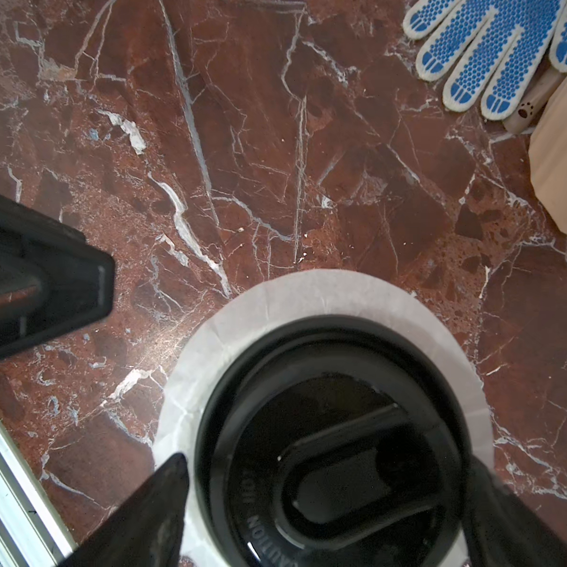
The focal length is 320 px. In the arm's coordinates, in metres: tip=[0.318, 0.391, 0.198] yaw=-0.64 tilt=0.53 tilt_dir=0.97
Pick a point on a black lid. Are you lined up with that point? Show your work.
Black lid: at (331, 457)
Where the gripper would land: (321, 466)
Error right in the picture ~ 0.003 m
Error up in the picture ~ 0.005 m
Picture right, in the arm's axes = (cos(yaw), sin(yaw)) = (cos(-0.64), sin(-0.64)) = (0.802, -0.597)
Picture up, in the arm's axes = (-sin(yaw), cos(yaw)) = (0.597, 0.802)
Move = error right * picture right + error up * picture up = 0.003 * (0.802, -0.597) + 0.005 * (0.597, 0.802) = (0.005, 0.002) m
Goal = tip + move = (0.318, 0.391) + (0.005, 0.002) = (0.323, 0.393) m
Length of the move = sqrt(0.005**2 + 0.002**2) = 0.005 m
Lined up (within 0.02 m)? 0.005 < 0.02, so yes
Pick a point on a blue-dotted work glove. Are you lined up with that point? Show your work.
Blue-dotted work glove: at (501, 32)
Where the gripper would land: (321, 466)
Error right in the picture ~ 0.154 m
Error up in the picture ~ 0.273 m
Picture right, in the arm's axes = (cos(yaw), sin(yaw)) = (cos(-0.64), sin(-0.64)) = (0.802, -0.597)
Picture up, in the arm's axes = (-sin(yaw), cos(yaw)) = (0.597, 0.802)
Move = error right * picture right + error up * picture up = 0.154 * (0.802, -0.597) + 0.273 * (0.597, 0.802) = (0.286, 0.127) m
Goal = tip + move = (0.318, 0.391) + (0.286, 0.127) = (0.604, 0.518) m
Length of the move = sqrt(0.286**2 + 0.127**2) = 0.313 m
Lined up (within 0.02 m)? 0.313 >= 0.02, so no
